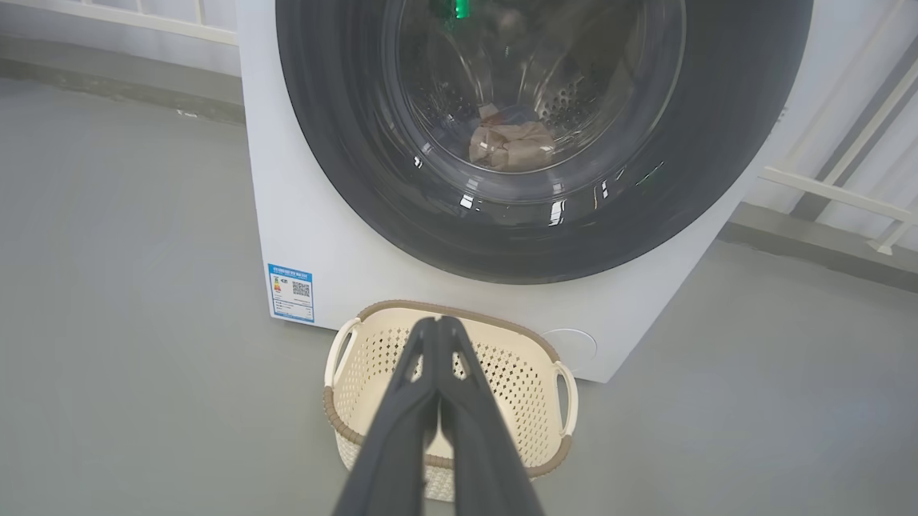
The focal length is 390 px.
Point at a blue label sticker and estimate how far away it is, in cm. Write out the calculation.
Location: (291, 285)
Edges: (270, 293), (313, 293)
Apparent size = 313 − 270 = 43 px
Actual size ≈ 6.8 cm
Distance from the camera = focal length × actual size / apparent size = 390 × 6.8 / 43 = 61.7 cm
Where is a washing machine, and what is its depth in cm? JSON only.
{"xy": [479, 163], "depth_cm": 53.9}
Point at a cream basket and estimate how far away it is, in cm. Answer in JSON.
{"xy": [523, 367], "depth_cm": 56.0}
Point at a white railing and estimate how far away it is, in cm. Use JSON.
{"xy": [124, 15], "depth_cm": 100.8}
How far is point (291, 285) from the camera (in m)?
0.580
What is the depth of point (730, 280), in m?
1.037
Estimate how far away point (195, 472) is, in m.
0.454
